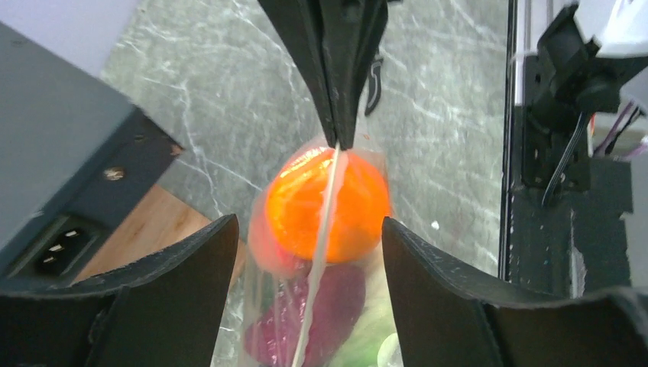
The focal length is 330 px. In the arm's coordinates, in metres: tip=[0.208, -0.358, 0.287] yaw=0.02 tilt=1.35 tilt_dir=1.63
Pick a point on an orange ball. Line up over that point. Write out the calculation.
Orange ball: at (298, 186)
Going straight down, the gripper lands at: (330, 254)
Error right in the picture ~ -0.017 m
Error up in the picture ~ 0.038 m
Picture right, in the arm's axes = (cos(yaw), sin(yaw)) = (cos(0.02), sin(0.02)) = (1.000, 0.020)
Picture up, in the arm's axes = (-sin(yaw), cos(yaw)) = (-0.020, 1.000)
Move = error right * picture right + error up * picture up = -0.017 * (1.000, 0.020) + 0.038 * (-0.020, 1.000) = (-0.018, 0.038) m
Goal = tip + move = (0.208, -0.358) + (-0.018, 0.038) = (0.190, -0.320) m
Distance to move = sqrt((-0.018)**2 + 0.038**2) = 0.042 m
Already lined up (within 0.02 m)? 0.042 >= 0.02, so no
